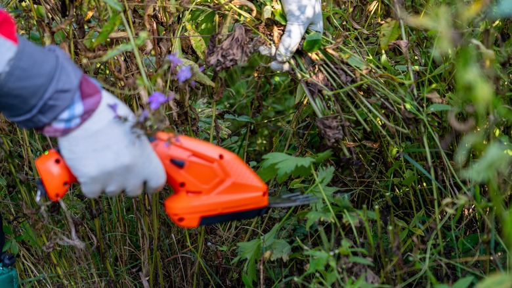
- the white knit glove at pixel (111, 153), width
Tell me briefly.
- Approximately 11.1 cm.
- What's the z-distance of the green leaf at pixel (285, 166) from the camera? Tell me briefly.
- The camera is 122.9 cm from the green leaf at pixel (285, 166).
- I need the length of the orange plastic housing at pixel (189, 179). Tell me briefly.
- It measures roughly 30.9 cm.
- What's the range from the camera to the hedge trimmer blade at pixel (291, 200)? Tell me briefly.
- Somewhere near 122.8 cm.
